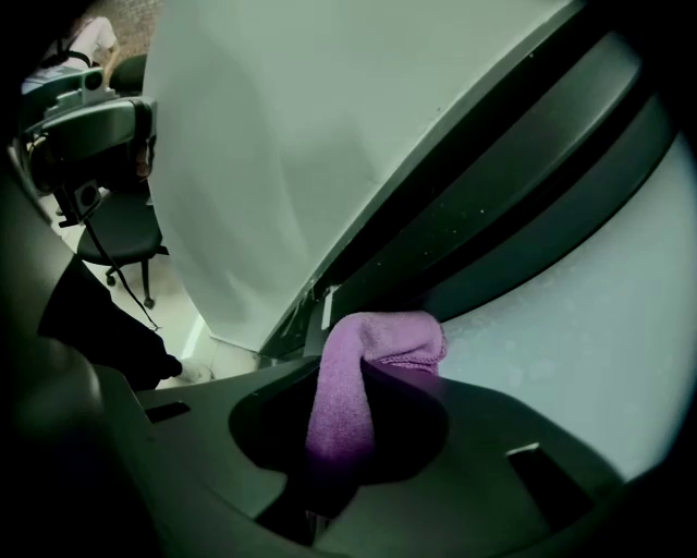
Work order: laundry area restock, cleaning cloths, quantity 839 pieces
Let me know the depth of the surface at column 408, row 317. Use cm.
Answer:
11.4 centimetres
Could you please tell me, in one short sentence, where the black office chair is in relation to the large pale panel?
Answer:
The black office chair is to the left of the large pale panel.
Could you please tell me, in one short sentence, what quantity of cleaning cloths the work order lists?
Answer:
The work order lists 839 pieces.
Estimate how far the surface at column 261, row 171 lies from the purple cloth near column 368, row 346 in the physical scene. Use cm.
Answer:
19.3 centimetres
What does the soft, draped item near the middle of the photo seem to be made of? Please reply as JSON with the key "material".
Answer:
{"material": "fabric"}
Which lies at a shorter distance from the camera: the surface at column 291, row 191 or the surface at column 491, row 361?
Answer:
The surface at column 491, row 361
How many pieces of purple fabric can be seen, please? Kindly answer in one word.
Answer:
One
